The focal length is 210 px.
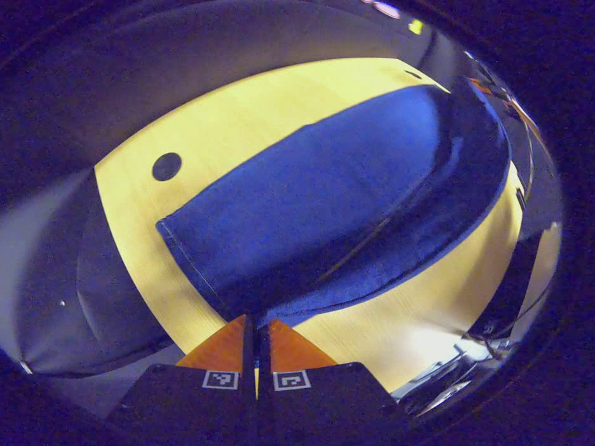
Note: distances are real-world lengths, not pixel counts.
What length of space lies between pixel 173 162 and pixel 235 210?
0.133 metres

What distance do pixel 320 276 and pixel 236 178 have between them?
16.5 centimetres

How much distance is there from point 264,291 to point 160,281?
0.454 ft

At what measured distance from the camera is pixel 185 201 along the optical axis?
0.759ft

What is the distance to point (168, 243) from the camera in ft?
0.714

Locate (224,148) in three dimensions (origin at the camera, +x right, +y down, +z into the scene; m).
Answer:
(-0.096, -0.118, 0.252)

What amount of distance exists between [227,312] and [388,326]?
210mm

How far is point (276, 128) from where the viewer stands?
0.874 feet

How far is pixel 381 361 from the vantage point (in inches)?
8.25

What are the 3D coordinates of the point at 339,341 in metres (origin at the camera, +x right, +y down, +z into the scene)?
(0.061, 0.166, 0.213)

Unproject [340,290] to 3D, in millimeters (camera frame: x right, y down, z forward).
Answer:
(50, 84, 211)

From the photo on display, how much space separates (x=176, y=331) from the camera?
19.8cm

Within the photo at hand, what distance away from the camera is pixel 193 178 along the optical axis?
9.39 inches

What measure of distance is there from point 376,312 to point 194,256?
24.1 cm

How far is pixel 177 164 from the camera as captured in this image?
241 mm

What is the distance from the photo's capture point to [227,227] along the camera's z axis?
22.5 centimetres

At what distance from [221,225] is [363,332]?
23.6cm

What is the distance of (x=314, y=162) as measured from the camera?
24.5 cm
